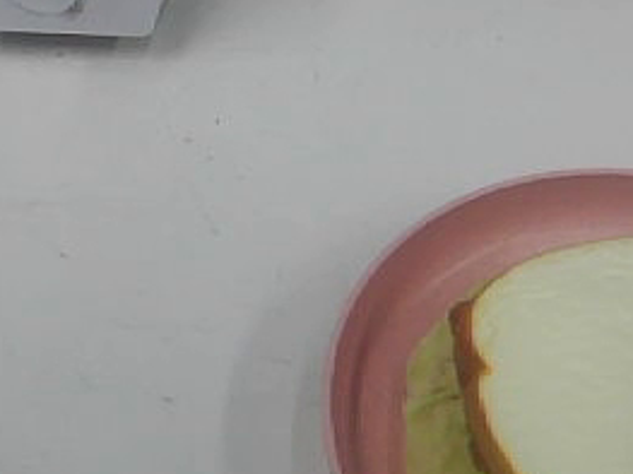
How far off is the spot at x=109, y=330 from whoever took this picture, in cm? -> Approximately 44.5 cm
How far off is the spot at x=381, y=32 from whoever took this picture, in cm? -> Approximately 55.6 cm
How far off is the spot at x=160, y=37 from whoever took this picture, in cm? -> Approximately 55.9 cm
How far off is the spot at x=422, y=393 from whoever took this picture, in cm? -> Approximately 39.7 cm
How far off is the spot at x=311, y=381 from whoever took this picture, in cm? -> Approximately 42.8 cm
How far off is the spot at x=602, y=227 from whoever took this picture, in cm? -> Approximately 45.2 cm
